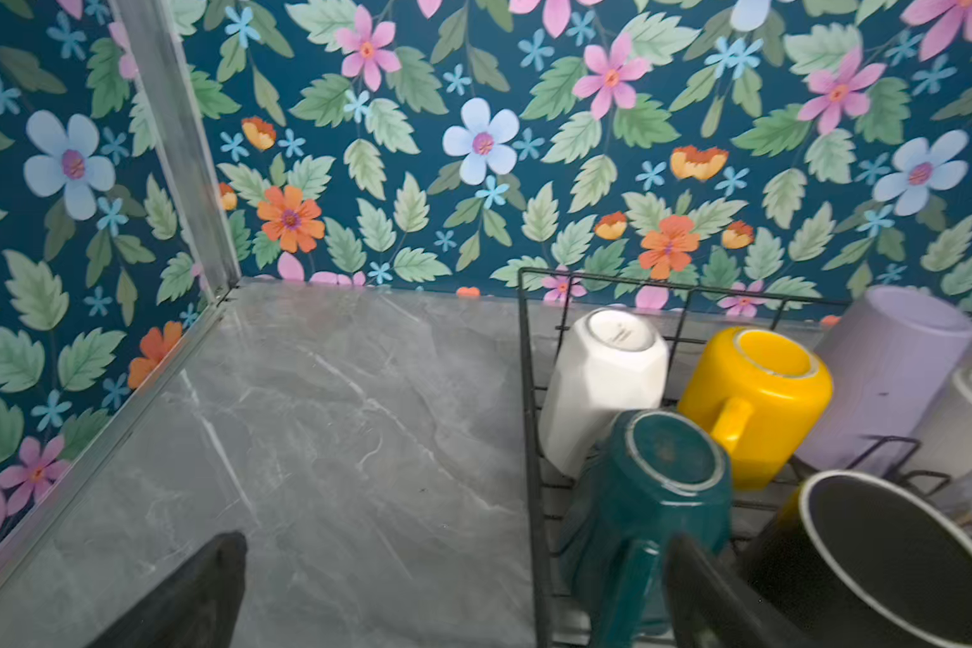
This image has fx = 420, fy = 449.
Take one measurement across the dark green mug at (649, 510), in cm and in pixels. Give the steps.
Real size ≈ 12.1 cm
Edge pixels: (584, 608), (703, 430)
Size in pixels = √((703 − 584)² + (608 − 430)²) = 214 px
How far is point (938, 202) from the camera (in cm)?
49.8
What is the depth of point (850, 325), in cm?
31.7
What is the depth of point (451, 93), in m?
0.471
